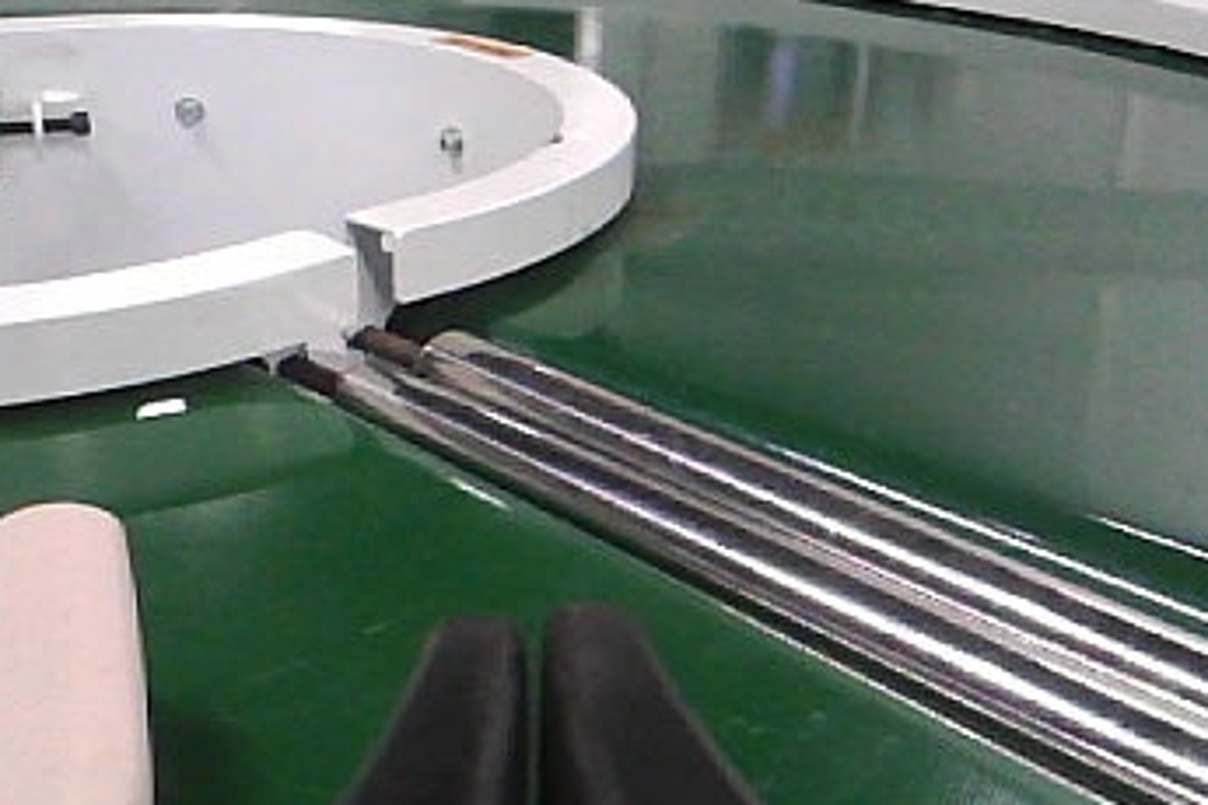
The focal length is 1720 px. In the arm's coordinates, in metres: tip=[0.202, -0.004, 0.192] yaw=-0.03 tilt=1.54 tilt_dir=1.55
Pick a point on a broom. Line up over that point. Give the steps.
Broom: at (47, 712)
Going straight down, the gripper lands: below the image
Error right in the image ~ -0.093 m
Error up in the image ~ 0.194 m
Image right, in the arm's axes = (cos(yaw), sin(yaw)) = (cos(-0.03), sin(-0.03)) = (1.000, -0.030)
Image up, in the arm's axes = (-sin(yaw), cos(yaw)) = (0.030, 1.000)
Move = error right * image right + error up * image up = -0.093 * (1.000, -0.030) + 0.194 * (0.030, 1.000) = (-0.087, 0.197) m
Goal = tip + move = (0.202, -0.004) + (-0.087, 0.197) = (0.115, 0.193) m
Length of the move = sqrt((-0.087)**2 + 0.197**2) = 0.215 m
Lined up before moving (within 0.02 m)? 0.215 >= 0.02, so no
